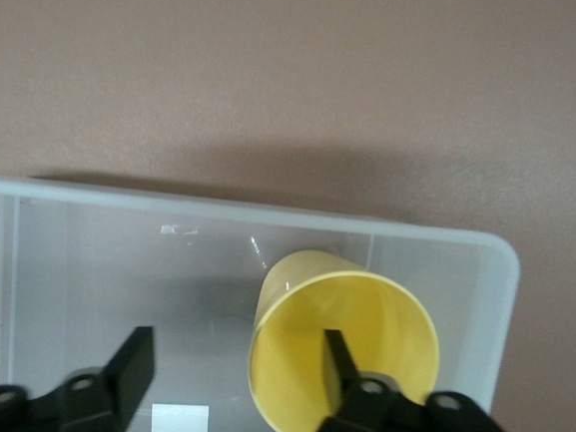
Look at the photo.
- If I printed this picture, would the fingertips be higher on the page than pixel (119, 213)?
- Nope.
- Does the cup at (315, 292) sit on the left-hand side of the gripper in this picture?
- Nope.
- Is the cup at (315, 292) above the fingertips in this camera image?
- Yep.
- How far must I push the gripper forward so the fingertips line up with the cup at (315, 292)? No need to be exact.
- Around 7 cm.
